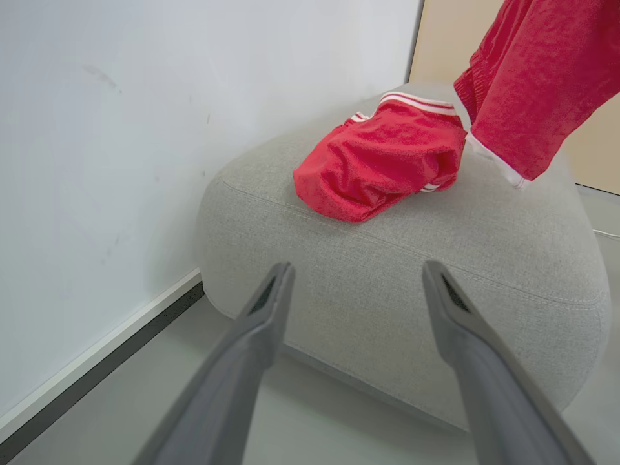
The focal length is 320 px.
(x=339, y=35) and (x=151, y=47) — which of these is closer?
(x=151, y=47)

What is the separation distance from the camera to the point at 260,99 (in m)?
0.678

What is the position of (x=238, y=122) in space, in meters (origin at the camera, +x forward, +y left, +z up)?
(0.647, 0.138, 0.216)

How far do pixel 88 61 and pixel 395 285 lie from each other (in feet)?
1.446

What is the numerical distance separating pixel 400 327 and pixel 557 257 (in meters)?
0.195

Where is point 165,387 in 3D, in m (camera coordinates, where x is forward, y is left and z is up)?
(0.534, 0.239, -0.256)

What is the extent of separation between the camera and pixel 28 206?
0.386 meters

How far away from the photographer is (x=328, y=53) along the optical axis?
839 mm

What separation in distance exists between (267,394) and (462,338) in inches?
20.84

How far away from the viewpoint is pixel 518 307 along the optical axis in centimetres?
29.9

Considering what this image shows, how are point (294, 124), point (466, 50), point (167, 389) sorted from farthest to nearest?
point (466, 50) > point (294, 124) > point (167, 389)

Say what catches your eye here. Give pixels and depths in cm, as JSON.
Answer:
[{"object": "seat", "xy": [402, 291], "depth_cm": 34.1}, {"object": "clothing", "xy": [381, 162], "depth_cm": 34.0}]

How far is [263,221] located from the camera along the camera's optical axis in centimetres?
41.1

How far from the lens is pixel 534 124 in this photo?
0.911 feet

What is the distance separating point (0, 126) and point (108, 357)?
36.2 cm

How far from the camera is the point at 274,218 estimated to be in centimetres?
40.5

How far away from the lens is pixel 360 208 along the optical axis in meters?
0.355

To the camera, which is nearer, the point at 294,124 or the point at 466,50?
the point at 294,124
